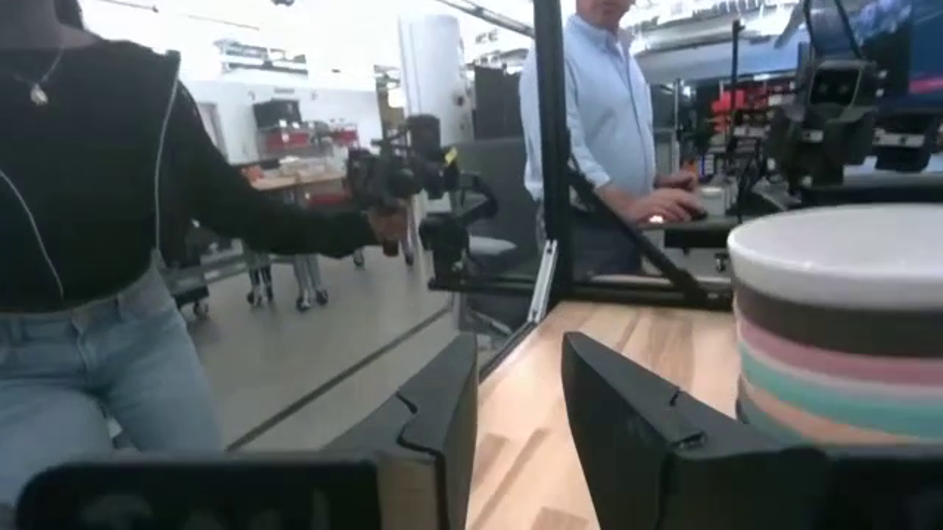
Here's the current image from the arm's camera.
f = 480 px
1. How far do the fingertips need to slide left or right to match up with the white bowl at (849, 256)? (Unit: millimetres) Leave out the unit. Count right as positive.
178
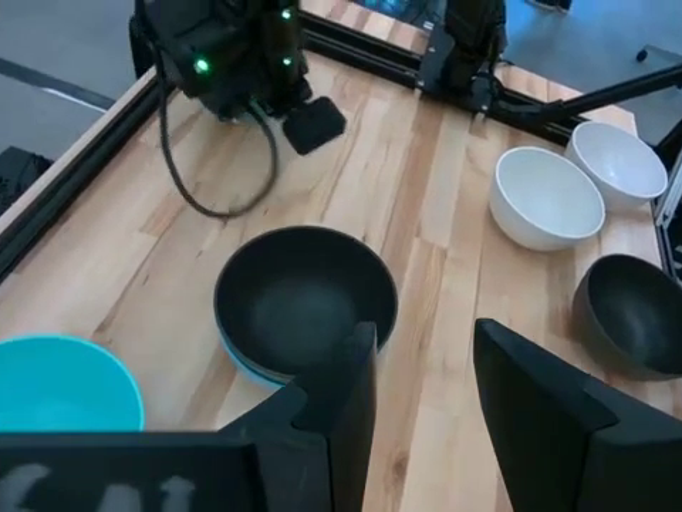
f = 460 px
2. How far do the fingertips need to slide left or right to match up with the teal bowl at (33, 383)? (Unit: millimetres) Leave out the unit. Use signs: + is right.
-273
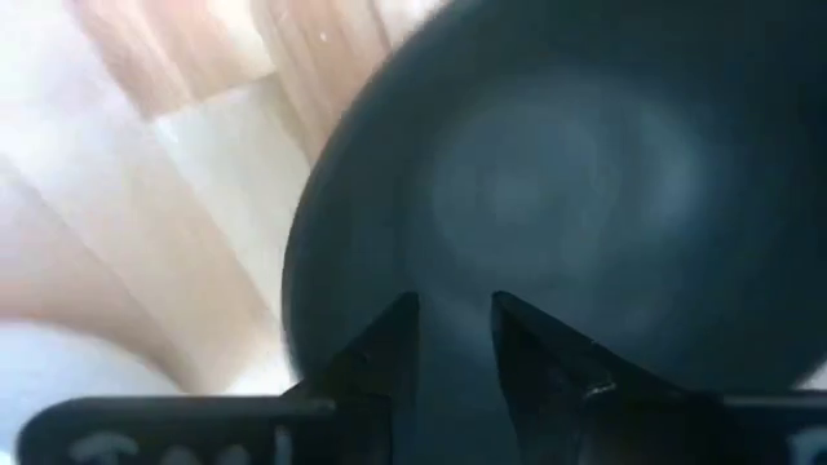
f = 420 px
3. How far do the fingertips need to slide left or right to match up with the black bowl at (573, 163)? (Unit: millimetres) Leave out the unit. Positive means right.
45
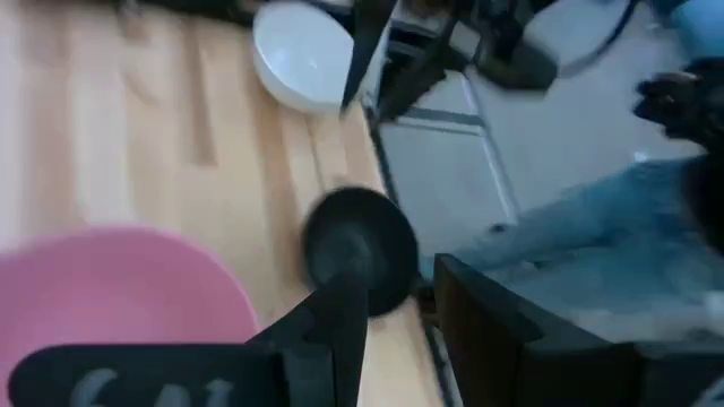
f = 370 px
4. How far do the fingertips need to slide left or right to match up with the black bowl at (358, 236)? (Unit: millimetres) Leave out the unit. Positive means right.
-21
